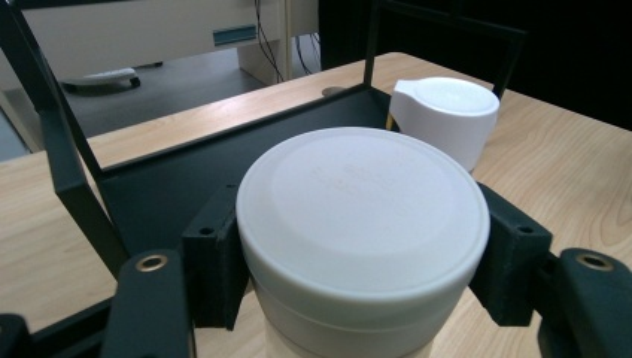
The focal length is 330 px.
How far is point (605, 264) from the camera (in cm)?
6.1
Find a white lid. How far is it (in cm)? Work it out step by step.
Pixel: (362, 217)
Endpoints: (238, 227), (484, 203)
Apparent span = sqrt((484 - 238)^2 + (227 - 203)^2) = 247 px
Real span ≈ 4.9 cm
Distance from the camera = focal length * real span / apparent span = 330 * 4.9 / 247 = 6.5 cm
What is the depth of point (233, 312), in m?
0.073
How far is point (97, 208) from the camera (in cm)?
15.1
